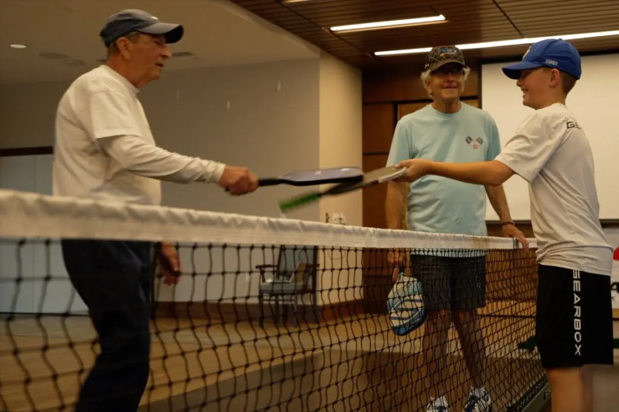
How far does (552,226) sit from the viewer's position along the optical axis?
2.51 metres

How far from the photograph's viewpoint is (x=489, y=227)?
9.27 meters

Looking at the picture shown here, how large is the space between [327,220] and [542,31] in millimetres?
3229

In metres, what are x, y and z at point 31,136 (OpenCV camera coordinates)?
(-3.79, -0.95, 10.30)

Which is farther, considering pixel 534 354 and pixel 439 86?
pixel 534 354

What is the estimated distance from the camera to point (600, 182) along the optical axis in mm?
9039

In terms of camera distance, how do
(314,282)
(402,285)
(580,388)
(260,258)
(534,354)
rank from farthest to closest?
(260,258) > (314,282) > (534,354) > (402,285) > (580,388)

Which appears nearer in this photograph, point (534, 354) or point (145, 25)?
point (145, 25)

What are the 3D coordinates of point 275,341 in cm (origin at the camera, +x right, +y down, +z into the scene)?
(-31, 126, 702)

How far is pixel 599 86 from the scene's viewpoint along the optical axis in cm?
904

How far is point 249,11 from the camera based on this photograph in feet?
24.4

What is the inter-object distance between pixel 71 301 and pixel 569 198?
5.24ft

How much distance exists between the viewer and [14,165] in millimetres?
10508

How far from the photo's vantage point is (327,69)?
919 centimetres

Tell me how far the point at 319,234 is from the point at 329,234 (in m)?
0.07

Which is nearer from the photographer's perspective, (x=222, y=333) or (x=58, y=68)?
(x=222, y=333)

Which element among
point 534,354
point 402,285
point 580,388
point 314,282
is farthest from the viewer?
point 314,282

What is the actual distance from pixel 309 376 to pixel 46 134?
21.6 feet

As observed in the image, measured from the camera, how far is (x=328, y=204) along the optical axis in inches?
358

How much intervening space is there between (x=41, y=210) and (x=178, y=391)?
325cm

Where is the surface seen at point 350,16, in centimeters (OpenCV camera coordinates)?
(42, -193, 768)

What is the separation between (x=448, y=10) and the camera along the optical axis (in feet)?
24.5

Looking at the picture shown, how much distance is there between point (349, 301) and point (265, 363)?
3491mm
